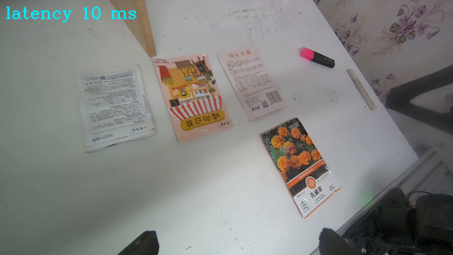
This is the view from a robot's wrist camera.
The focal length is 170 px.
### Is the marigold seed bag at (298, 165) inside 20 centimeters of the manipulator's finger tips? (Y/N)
N

